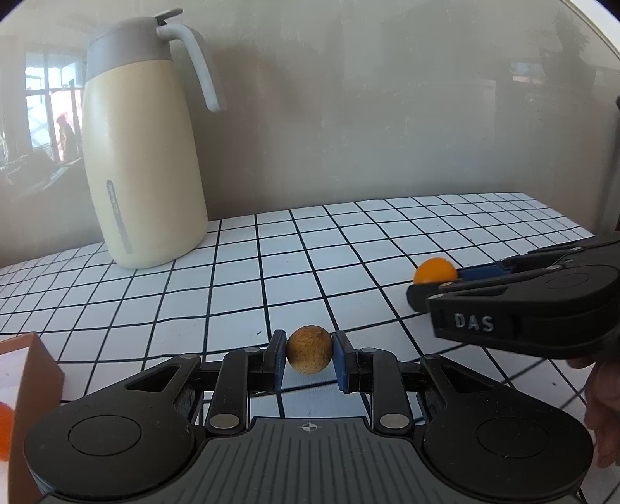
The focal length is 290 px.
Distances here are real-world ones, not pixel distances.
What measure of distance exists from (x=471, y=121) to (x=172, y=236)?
0.490m

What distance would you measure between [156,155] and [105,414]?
0.828 feet

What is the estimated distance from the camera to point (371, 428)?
6.0cm

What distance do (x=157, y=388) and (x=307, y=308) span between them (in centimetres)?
15.2

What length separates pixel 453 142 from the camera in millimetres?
413

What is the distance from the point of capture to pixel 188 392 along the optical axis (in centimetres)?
7.7

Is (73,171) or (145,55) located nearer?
(145,55)

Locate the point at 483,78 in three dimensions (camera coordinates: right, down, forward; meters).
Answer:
(0.303, -0.331, 0.358)

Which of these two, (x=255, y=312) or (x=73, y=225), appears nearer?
(x=255, y=312)

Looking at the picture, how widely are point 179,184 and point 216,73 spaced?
0.395 feet

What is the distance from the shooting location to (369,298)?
228mm

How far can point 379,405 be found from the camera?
2.65 inches

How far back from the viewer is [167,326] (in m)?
0.207

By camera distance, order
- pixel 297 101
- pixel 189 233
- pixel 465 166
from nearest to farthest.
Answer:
pixel 189 233 < pixel 297 101 < pixel 465 166

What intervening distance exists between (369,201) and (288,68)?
22.4 cm

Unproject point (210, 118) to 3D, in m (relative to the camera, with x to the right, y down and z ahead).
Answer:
(-0.133, -0.200, 0.334)

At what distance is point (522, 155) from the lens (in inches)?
17.58

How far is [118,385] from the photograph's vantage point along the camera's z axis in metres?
0.066

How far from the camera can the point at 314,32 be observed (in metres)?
0.297

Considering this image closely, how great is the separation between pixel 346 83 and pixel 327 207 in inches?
7.20

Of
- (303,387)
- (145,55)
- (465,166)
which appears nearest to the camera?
(303,387)

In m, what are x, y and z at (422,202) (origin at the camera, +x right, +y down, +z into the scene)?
(0.167, -0.099, 0.404)

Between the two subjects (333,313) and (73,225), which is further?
(73,225)
